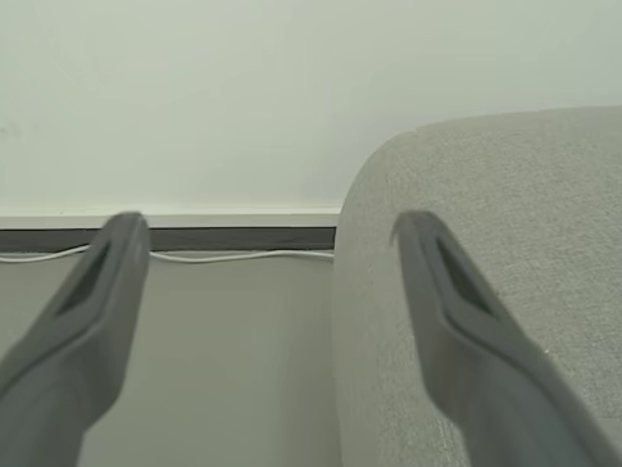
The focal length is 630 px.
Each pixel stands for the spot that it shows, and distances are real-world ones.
**Checking: how far is the point at (435, 367) from the point at (353, 139)? Roughly is fine.**
29 in

**Is the point at (522, 370) nearer to the camera than the point at (353, 139), or the other way round?**
The point at (522, 370)

**distance from camera to the point at (517, 26)? Roughly is fine.**
28 in

**Need to know if the point at (435, 367) is further from the camera than the point at (617, 5). Return a boolean.**
False

**closest to cam between the point at (348, 127) and the point at (600, 316)?**
The point at (600, 316)

**How far is the point at (617, 5) from the point at (600, 316)? Roughly is fine.**
21 in

